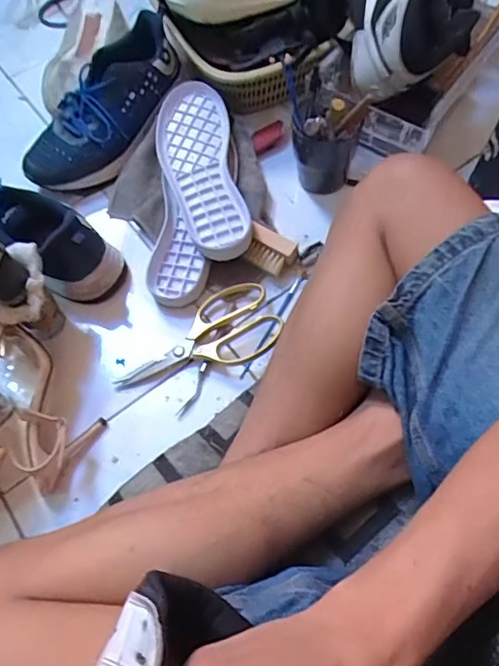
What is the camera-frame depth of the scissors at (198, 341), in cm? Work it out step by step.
Opposite edges: (115, 384), (265, 299)
Actual size parallel to the image plane ≈ 20.3 cm
Size in the image = √((265 - 115)² + (384 - 299)²) = 172 px
Focal length ≈ 520 px
Depth = focal length × actual size / size in the image = 520 × 20.3 / 172 = 61.4 cm
